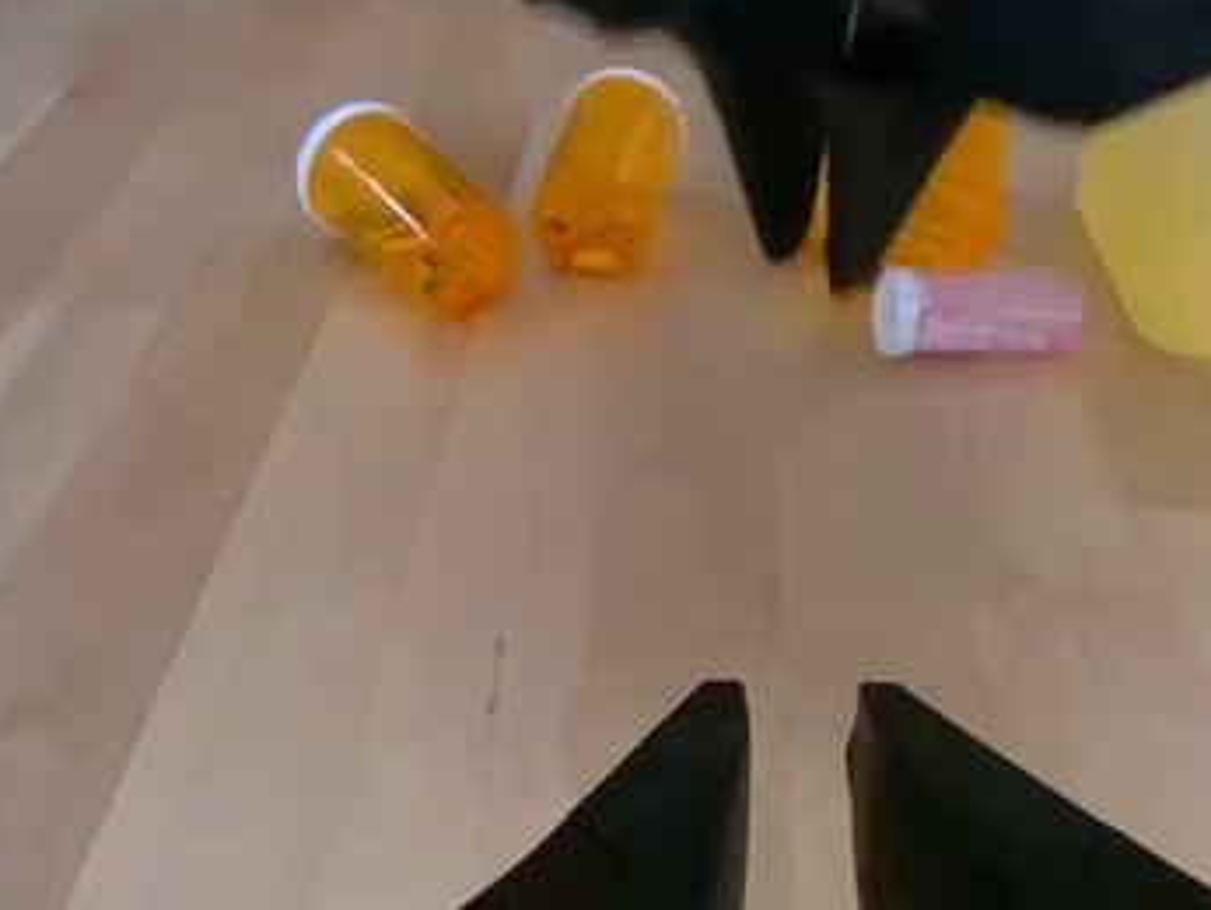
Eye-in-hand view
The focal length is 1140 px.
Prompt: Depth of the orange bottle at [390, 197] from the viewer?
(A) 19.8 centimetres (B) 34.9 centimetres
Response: B

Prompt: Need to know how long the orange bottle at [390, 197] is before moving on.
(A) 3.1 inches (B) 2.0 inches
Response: A

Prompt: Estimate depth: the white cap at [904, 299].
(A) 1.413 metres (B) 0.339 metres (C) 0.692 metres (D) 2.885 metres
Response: B

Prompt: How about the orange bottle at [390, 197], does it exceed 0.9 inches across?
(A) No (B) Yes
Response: B

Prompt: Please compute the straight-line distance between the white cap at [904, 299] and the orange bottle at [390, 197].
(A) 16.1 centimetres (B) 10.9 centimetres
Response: A

